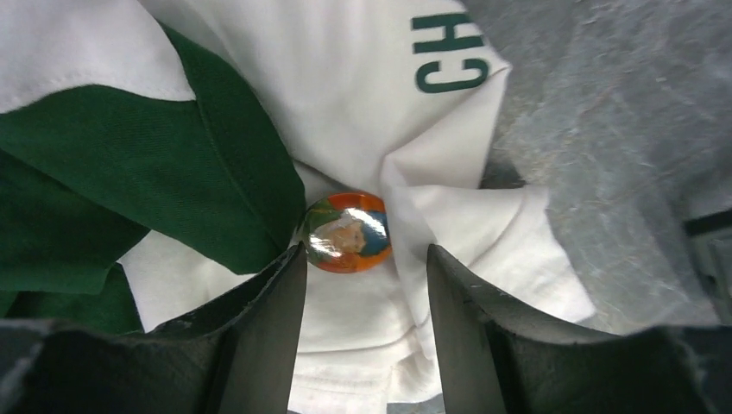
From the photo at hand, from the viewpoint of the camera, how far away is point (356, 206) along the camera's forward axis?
155 millimetres

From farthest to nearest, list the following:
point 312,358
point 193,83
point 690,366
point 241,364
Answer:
point 312,358 → point 193,83 → point 241,364 → point 690,366

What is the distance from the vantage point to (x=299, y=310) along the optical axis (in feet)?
0.409

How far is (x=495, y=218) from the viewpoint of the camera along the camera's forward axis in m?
0.155

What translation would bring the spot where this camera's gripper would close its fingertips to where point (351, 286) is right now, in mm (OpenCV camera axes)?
(-7, 17, 18)

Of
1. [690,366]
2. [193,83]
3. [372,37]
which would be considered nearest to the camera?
[690,366]

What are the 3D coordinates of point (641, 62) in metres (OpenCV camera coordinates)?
(0.115, -0.062, 0.158)

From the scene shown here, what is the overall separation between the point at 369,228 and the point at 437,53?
7.6 centimetres

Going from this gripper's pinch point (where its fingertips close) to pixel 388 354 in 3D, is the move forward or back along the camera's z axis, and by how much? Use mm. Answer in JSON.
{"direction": "forward", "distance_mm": 28}

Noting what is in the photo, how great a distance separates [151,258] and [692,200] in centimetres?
25.5

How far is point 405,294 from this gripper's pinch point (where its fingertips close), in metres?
0.032

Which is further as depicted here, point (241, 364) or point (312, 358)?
point (312, 358)

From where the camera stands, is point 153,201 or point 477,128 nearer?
point 153,201

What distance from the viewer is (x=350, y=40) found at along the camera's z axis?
13.4cm

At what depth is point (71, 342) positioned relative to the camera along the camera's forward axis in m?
0.035

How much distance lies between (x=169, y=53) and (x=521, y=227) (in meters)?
0.145

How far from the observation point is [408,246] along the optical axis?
156 mm

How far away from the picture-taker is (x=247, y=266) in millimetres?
145

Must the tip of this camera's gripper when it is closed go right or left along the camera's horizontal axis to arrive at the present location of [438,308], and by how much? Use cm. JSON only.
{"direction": "right", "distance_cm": 2.3}

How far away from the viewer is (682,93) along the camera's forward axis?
0.162 m

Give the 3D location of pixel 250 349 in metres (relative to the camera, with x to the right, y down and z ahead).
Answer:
(-0.025, 0.029, 0.076)

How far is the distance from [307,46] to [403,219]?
0.243ft

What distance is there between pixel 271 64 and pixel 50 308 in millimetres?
164

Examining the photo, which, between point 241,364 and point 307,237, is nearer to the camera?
point 241,364

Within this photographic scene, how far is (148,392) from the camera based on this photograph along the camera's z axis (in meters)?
0.047

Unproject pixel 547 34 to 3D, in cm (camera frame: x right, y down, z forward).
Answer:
(7.3, -7.2, 15.4)

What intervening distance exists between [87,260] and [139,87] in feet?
0.275
